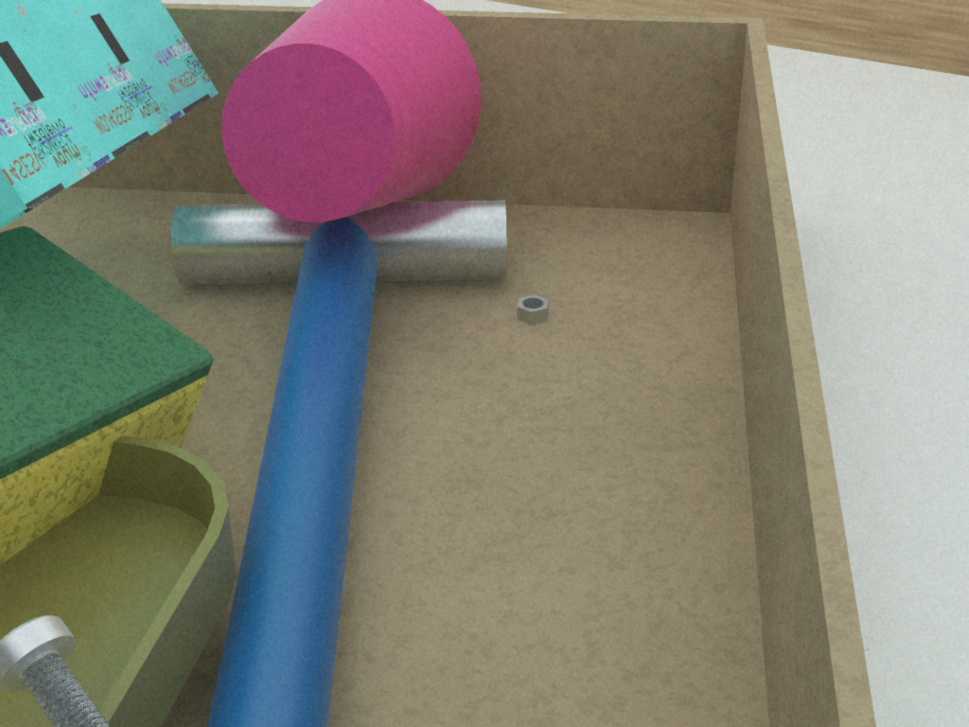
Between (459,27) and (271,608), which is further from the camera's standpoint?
(459,27)

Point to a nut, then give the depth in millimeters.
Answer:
[533,310], 456 millimeters

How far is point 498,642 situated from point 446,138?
0.619 ft

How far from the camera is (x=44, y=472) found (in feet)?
1.040

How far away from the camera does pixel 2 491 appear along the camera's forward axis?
1.001ft

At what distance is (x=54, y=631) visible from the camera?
253mm

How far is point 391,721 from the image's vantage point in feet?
1.034

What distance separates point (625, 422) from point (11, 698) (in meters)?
0.192

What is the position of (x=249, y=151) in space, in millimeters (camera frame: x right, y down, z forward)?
(-70, -63, 421)

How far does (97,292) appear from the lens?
0.365 m

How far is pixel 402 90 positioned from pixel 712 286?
0.419ft

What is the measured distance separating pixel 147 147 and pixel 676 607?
0.965ft

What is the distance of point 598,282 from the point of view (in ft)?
1.579

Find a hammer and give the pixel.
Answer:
(314, 420)

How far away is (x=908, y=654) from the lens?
33.5 centimetres

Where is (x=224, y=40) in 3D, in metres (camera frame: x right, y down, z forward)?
(-0.093, -0.116, 0.510)

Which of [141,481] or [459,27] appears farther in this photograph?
[459,27]

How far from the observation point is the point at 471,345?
44.8cm

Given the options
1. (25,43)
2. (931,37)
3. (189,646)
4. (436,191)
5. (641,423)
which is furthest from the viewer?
(931,37)
